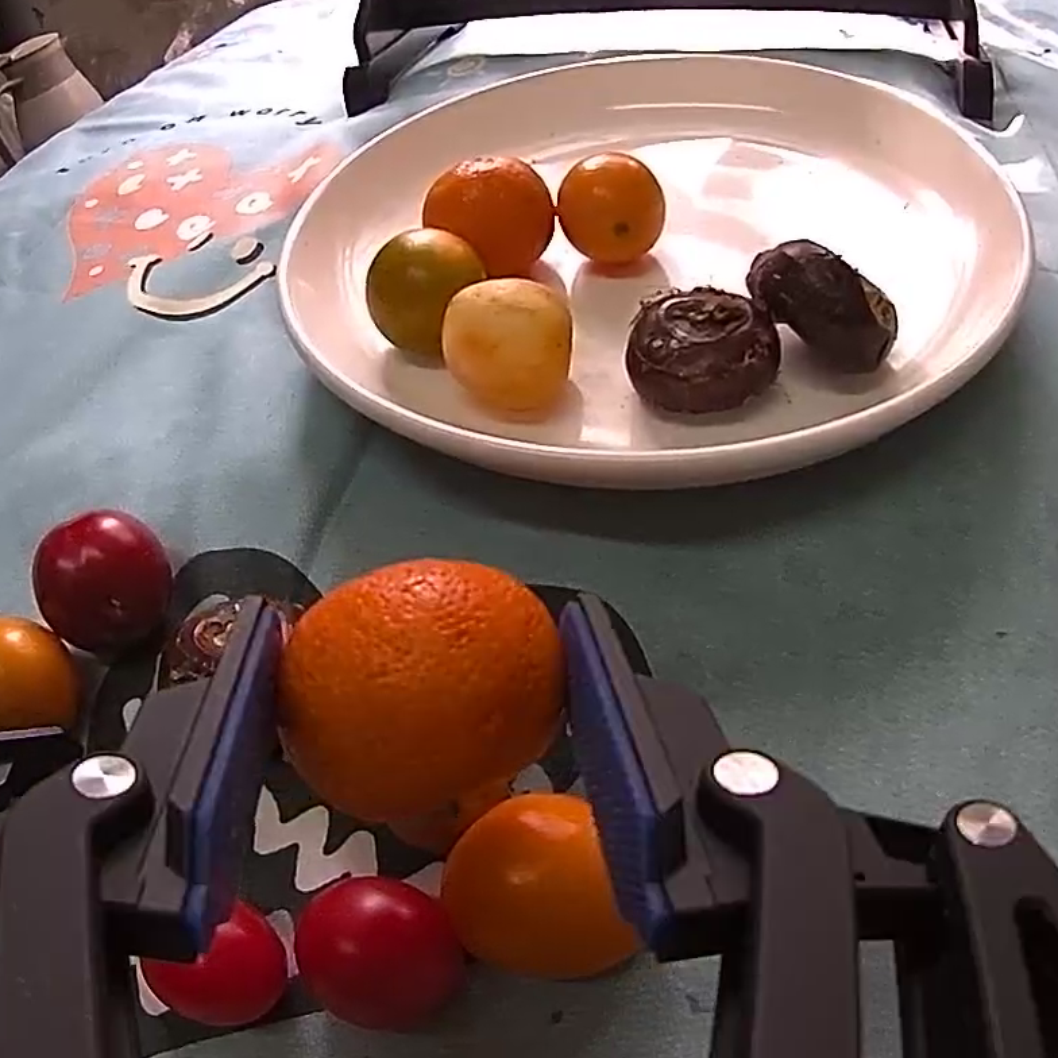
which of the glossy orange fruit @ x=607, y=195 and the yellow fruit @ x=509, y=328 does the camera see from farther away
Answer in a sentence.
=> The farther one is the glossy orange fruit.
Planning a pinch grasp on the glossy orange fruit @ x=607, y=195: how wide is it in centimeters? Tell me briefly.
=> 3.6 cm wide.
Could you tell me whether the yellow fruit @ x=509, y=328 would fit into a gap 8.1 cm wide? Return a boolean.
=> True
